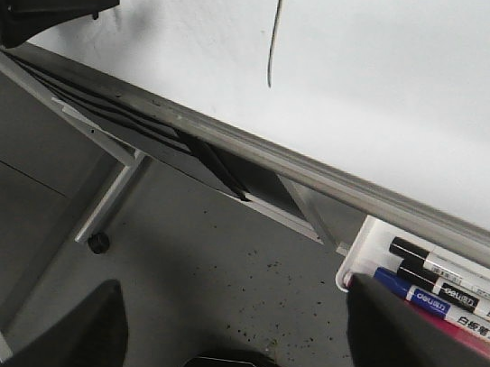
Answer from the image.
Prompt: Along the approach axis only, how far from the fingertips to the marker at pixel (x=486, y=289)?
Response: 19.7 centimetres

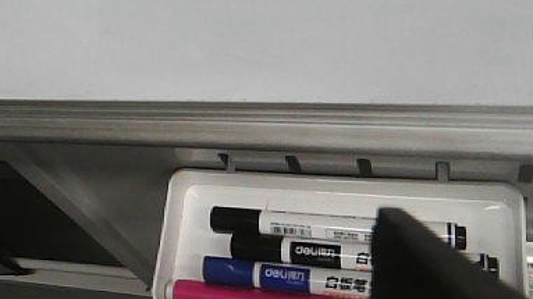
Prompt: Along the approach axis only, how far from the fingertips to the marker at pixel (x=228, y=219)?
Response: 25.5 centimetres

